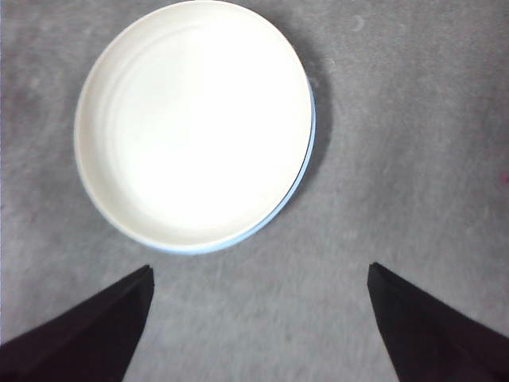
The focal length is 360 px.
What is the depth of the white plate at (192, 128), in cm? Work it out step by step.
Physical size ≈ 20.6 cm
Opposite edges: (86, 192), (300, 63)
Apparent size = √((300 - 86)² + (192 - 63)²) = 250 px
Depth = focal length · physical size / apparent size = 360 · 20.6 / 250 = 29.7 cm
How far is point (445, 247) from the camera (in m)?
0.257
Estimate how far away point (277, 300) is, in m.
0.280
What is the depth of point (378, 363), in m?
0.254
